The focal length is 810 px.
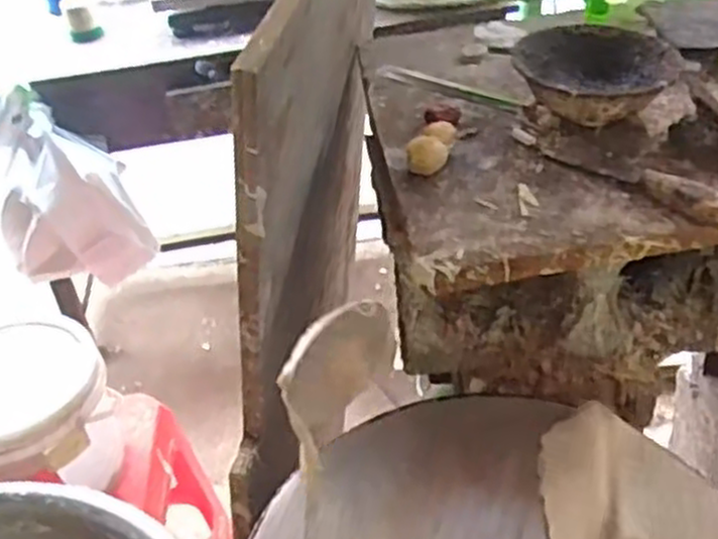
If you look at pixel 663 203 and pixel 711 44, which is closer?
pixel 663 203

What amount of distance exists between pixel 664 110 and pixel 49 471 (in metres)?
0.863

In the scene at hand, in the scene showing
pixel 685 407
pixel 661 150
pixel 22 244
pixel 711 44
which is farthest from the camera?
pixel 22 244

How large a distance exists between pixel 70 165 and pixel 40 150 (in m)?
0.073

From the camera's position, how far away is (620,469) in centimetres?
61.2

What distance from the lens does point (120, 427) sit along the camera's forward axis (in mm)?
1220

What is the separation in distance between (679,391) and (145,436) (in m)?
0.890

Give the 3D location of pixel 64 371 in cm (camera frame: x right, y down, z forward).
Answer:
(-41.3, 14.3, 114.0)

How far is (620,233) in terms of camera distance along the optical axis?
61.9 cm

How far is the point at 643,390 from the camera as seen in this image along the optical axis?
0.806 metres

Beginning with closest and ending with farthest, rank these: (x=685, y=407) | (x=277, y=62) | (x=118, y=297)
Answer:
(x=277, y=62), (x=685, y=407), (x=118, y=297)

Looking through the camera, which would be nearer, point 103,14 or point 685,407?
point 685,407

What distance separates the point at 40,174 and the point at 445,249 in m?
1.323

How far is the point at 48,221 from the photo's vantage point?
1784 millimetres

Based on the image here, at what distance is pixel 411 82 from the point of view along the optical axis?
0.833m

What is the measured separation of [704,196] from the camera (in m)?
0.601

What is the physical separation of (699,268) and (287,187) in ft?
1.439

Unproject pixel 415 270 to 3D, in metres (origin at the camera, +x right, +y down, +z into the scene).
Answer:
(0.044, 0.000, 0.619)

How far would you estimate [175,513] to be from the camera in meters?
1.498

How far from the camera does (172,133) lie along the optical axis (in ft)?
6.451

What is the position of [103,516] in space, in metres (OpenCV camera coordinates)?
(-0.263, 0.254, 0.839)

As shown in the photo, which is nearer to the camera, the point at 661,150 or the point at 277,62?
the point at 277,62

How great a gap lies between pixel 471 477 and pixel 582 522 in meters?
0.096
